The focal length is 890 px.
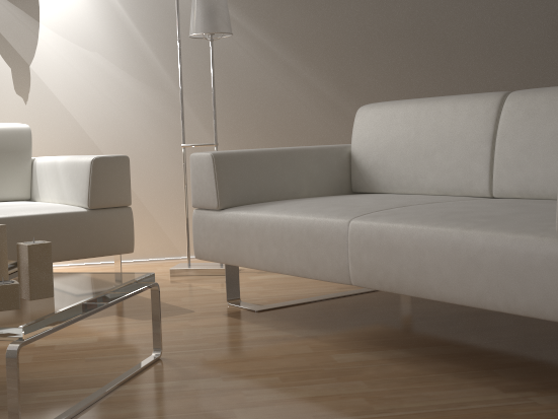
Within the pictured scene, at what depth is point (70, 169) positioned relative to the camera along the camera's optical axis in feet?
11.6

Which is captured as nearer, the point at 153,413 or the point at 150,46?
the point at 153,413

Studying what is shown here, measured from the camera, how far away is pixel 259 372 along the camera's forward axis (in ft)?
7.87

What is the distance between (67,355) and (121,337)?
25 centimetres

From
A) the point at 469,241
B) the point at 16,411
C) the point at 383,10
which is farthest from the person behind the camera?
the point at 383,10

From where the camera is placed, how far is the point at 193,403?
2.14 m

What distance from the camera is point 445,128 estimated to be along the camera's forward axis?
10.1ft

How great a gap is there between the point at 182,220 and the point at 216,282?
88 cm

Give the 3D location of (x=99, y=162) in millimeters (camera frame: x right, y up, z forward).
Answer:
(-697, 181, 3413)

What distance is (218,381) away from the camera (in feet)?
7.61

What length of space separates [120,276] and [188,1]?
2.49 metres

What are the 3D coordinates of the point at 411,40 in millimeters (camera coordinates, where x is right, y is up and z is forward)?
(731, 935, 4878)

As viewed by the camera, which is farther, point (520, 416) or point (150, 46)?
point (150, 46)

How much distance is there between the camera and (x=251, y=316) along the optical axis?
10.3ft

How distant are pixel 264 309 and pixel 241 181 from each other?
47 centimetres

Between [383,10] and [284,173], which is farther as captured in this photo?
[383,10]

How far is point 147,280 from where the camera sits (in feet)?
8.20

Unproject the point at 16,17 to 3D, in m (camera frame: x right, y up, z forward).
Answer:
(-1.36, 0.99, 4.47)

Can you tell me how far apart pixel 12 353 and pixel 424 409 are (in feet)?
2.99

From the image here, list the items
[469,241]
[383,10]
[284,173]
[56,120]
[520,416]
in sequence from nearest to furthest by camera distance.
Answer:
[520,416], [469,241], [284,173], [56,120], [383,10]

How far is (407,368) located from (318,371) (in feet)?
0.77

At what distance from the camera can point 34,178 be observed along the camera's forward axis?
3.86 metres

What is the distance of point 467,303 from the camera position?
7.26 ft
